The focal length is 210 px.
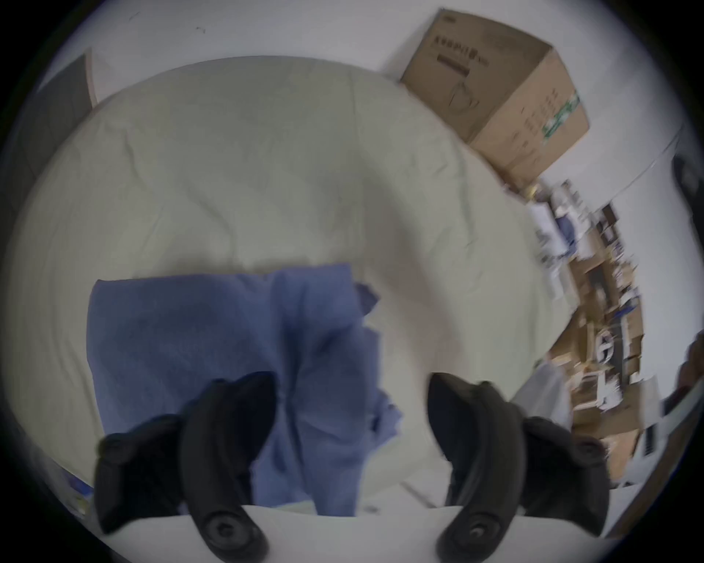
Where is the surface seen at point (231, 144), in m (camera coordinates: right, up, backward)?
(-0.157, 0.181, -0.203)

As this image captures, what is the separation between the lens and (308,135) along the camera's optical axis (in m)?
0.253

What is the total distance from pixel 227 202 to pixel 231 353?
5.69 inches

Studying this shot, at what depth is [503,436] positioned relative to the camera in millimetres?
42

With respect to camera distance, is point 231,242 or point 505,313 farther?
point 505,313

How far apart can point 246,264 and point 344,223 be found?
0.106 metres

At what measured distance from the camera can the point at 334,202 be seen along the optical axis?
0.218 meters

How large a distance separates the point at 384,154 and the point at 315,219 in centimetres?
18.9

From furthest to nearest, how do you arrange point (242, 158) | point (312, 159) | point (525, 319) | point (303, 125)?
point (525, 319) → point (303, 125) → point (312, 159) → point (242, 158)

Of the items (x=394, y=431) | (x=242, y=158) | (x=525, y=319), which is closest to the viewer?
(x=394, y=431)

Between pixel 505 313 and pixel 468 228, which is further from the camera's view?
pixel 468 228

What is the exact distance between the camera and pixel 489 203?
375 mm

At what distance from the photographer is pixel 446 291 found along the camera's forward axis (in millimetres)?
230

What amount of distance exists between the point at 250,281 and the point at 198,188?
135 mm

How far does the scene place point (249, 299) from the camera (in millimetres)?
138

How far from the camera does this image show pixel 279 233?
7.20 inches

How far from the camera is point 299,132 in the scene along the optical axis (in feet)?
0.819

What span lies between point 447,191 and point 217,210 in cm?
34.1

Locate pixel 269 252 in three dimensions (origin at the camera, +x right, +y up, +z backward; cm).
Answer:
(-7.3, 2.7, -17.3)

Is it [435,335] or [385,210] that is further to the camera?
[385,210]

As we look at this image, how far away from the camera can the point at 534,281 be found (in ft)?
1.146

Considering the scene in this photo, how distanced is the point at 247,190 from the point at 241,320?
137 millimetres

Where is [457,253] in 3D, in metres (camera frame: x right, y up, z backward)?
(0.144, 0.040, -0.263)
